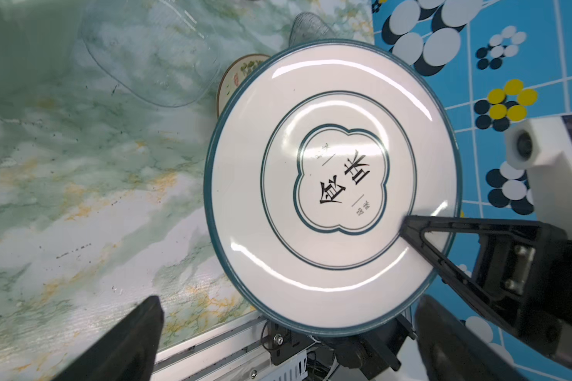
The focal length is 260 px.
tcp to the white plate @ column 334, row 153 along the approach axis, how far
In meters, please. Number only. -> 0.104
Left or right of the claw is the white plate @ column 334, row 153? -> right
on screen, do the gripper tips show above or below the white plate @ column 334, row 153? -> below
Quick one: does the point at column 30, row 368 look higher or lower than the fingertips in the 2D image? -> lower
